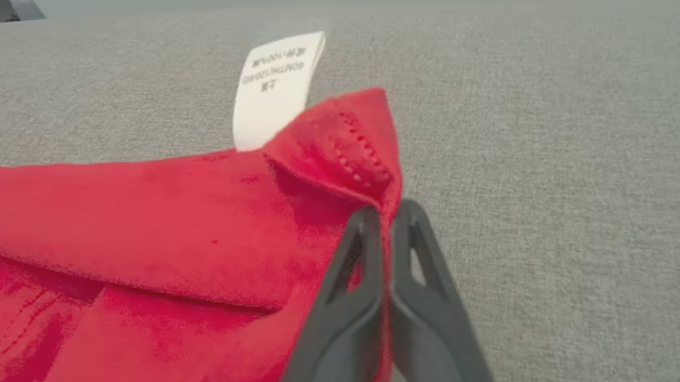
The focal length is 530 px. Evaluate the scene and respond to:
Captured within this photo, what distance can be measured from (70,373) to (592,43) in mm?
259

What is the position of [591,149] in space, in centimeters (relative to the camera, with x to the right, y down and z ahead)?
(9.9, -1.6, 20.3)

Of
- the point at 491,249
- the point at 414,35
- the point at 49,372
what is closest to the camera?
the point at 49,372

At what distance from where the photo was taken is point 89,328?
0.527ft

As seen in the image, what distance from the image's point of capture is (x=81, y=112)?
295mm

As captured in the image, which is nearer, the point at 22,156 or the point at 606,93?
the point at 606,93

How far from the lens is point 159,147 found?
0.256 m

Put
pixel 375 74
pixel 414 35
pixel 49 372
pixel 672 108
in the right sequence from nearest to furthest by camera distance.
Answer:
pixel 49 372, pixel 672 108, pixel 375 74, pixel 414 35

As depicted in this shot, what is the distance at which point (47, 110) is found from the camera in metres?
0.302

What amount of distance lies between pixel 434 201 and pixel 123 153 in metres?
0.150

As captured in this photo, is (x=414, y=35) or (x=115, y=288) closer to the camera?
(x=115, y=288)

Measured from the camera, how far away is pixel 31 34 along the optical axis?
0.403 m

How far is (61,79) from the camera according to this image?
0.329 meters

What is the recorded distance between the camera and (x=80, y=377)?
14.7 cm

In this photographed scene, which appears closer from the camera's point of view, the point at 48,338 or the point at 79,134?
the point at 48,338

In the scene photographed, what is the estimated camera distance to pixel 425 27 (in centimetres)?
30.0

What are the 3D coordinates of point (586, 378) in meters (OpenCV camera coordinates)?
(0.068, 0.052, 0.145)

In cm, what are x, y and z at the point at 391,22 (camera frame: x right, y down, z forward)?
(3.0, -9.9, 31.0)

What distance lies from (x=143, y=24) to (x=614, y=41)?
0.986 feet

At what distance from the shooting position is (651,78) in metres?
0.228

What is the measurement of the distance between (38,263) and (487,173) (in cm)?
16.0

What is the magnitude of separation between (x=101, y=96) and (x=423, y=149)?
0.617 feet

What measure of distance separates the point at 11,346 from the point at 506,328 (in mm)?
148
